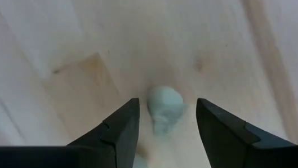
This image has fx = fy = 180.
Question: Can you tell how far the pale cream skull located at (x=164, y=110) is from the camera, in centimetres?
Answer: approximately 11.5 cm

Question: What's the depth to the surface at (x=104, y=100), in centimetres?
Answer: approximately 12.0 cm

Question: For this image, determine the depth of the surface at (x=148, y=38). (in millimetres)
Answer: approximately 107 mm

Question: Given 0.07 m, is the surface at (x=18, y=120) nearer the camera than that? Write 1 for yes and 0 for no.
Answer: 0

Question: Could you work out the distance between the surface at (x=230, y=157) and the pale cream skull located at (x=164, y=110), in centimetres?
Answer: approximately 5.0 cm

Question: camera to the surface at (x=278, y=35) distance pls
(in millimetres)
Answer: approximately 101 mm

